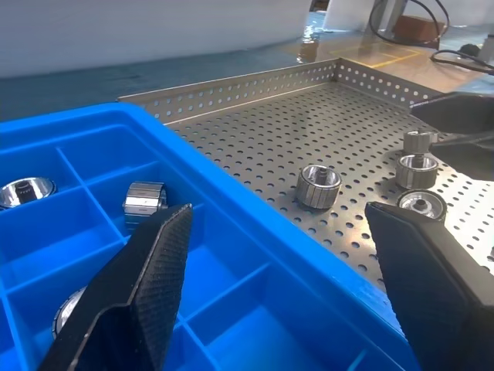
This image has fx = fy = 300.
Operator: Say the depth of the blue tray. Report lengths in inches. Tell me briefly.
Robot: That's 6.4 inches.
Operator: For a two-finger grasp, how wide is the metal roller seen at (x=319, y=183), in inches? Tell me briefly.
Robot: Roughly 1.4 inches.
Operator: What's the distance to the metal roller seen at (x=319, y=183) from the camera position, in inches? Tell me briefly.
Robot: That's 10.7 inches.
